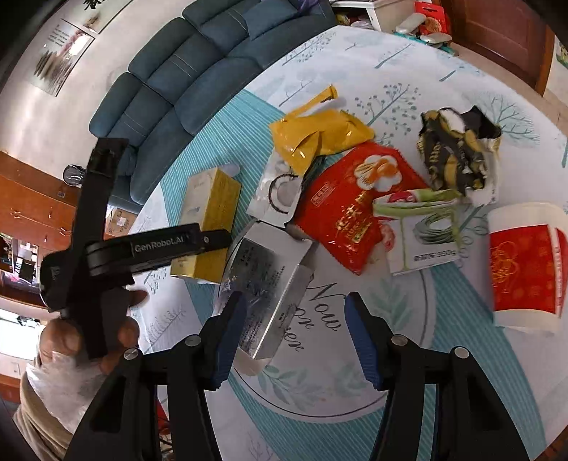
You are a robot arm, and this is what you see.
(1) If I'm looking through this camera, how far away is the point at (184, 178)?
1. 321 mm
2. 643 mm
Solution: 1
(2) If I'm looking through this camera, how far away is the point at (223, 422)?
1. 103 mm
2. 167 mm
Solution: 2
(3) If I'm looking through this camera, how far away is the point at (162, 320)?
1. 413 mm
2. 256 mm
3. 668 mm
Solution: 2
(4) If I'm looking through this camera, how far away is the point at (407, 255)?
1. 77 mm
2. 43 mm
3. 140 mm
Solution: 3
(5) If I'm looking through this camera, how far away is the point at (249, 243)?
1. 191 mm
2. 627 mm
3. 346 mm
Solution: 1
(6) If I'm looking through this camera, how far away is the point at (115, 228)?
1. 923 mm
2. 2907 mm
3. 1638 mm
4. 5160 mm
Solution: 3
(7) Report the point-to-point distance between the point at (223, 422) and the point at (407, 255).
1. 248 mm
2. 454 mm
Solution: 1
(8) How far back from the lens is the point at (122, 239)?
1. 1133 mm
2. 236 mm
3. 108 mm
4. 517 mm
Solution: 3
